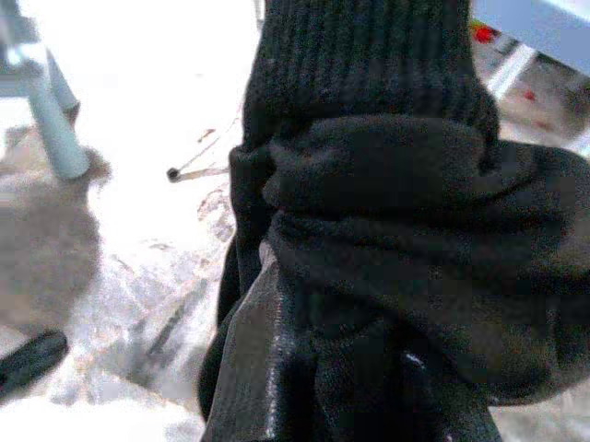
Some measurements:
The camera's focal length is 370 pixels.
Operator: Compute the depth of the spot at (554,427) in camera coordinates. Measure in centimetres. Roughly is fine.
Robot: Roughly 88 cm from the viewpoint.
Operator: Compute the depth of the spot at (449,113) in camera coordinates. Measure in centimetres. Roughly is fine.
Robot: Roughly 6 cm from the viewpoint.
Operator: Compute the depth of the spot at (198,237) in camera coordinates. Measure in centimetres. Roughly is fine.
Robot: Roughly 93 cm from the viewpoint.
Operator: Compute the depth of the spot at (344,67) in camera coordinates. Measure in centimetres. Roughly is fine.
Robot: Roughly 6 cm from the viewpoint.
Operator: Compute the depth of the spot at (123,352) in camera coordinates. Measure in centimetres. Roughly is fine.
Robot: Roughly 77 cm from the viewpoint.
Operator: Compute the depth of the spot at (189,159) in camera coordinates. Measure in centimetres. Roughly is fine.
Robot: Roughly 106 cm from the viewpoint.
